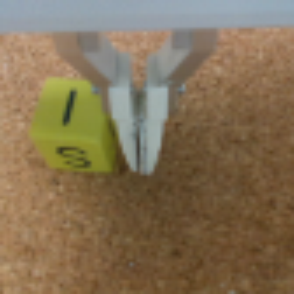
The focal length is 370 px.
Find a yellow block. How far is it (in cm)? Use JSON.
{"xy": [71, 127], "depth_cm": 16.5}
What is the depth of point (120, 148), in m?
0.201
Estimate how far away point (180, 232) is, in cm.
17.7
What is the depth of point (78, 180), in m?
0.193
